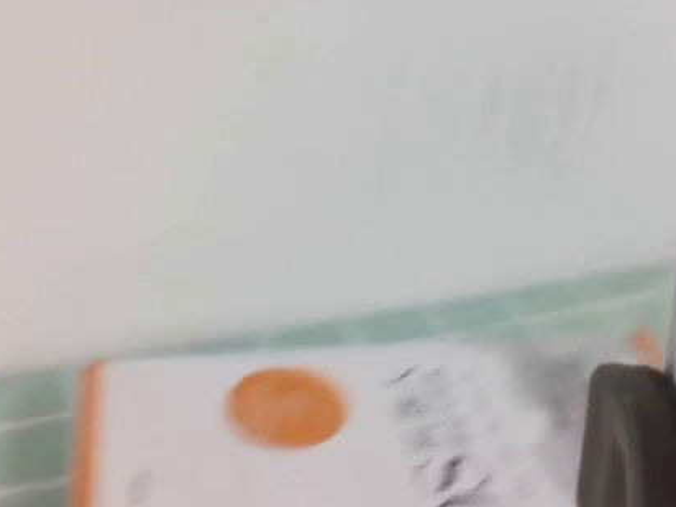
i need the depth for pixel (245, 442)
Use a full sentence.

Pixel (245, 442) has a depth from the camera of 42.9 cm.

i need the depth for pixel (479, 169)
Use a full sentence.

Pixel (479, 169) has a depth from the camera of 53.6 cm.

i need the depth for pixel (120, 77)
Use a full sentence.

Pixel (120, 77) has a depth from the camera of 43.8 cm.

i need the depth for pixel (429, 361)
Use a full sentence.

Pixel (429, 361) has a depth from the camera of 49.5 cm.

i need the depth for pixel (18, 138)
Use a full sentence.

Pixel (18, 138) has a depth from the camera of 43.6 cm.

